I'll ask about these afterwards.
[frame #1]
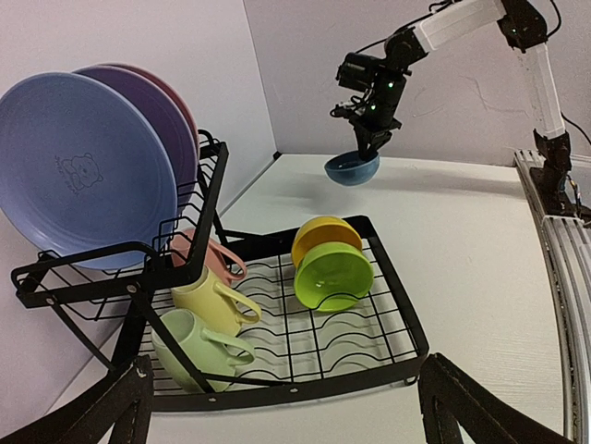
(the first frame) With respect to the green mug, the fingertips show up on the right side of the frame.
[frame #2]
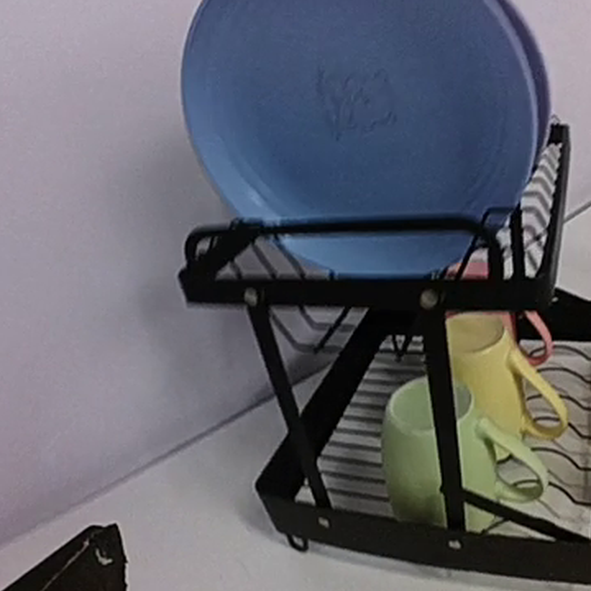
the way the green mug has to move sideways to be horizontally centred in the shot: left.
